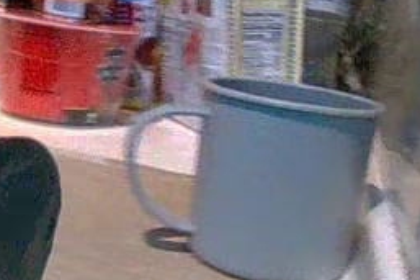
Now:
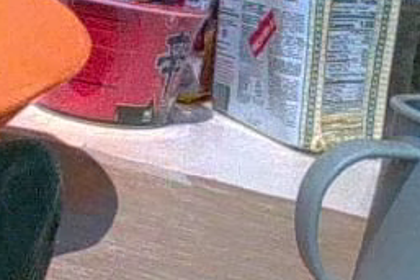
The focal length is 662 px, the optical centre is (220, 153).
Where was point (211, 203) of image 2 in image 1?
[117, 177]
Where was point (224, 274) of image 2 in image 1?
[99, 217]
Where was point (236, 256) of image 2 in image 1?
[116, 207]
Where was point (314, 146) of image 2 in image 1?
hidden
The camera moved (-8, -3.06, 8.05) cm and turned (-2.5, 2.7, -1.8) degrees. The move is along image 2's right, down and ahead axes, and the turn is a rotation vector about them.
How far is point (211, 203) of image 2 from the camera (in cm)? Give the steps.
In image 1: (117, 177)
Lens distortion: small
Without the rotation = (117, 177) rotated by (2.5, -2.7, 1.8) degrees = (85, 144)
Parallax in x = 85 − 211 = -126 px
Pixels from centre = 85 − 220 = -135 px
Depth = (focal length × move right − pixels from centre × move ahead) ÷ parallax = (662 × (-8) − (-135) × 8.05) ÷ (-126) = (-5296 − (-1086.75)) ÷ (-126) = -4209.25 ÷ (-126) = 33.4 cm
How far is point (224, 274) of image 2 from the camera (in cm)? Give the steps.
In image 1: (99, 217)
Lens distortion: small
Without the rotation = (99, 217) rotated by (2.5, -2.7, 1.8) degrees = (65, 184)
Parallax in x = 65 − 224 = -159 px
Pixels from centre = 65 − 220 = -155 px
Depth = (focal length × move right − pixels from centre × move ahead) ÷ parallax = (662 × (-8) − (-155) × 8.05) ÷ (-159) = (-5296 − (-1247.75)) ÷ (-159) = -4048.25 ÷ (-159) = 25.5 cm
